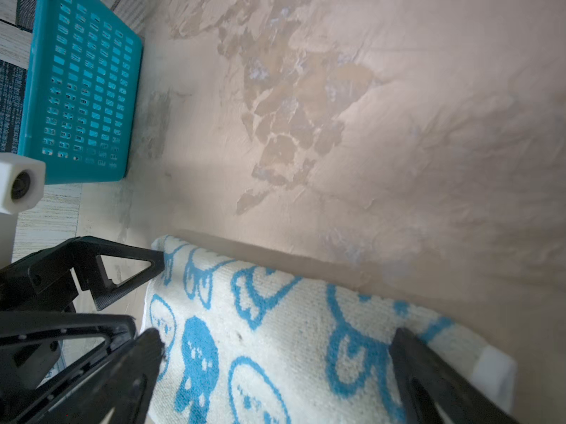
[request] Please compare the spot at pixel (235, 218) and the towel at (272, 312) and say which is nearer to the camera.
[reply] the towel at (272, 312)
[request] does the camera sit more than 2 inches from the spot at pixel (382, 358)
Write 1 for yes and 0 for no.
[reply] 1
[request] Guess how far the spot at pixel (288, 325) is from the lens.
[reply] ~4.9 inches
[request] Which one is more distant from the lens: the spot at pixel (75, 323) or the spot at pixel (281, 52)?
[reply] the spot at pixel (281, 52)
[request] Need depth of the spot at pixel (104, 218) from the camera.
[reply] ~15.6 inches
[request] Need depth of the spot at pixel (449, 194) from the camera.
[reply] ~3.8 inches
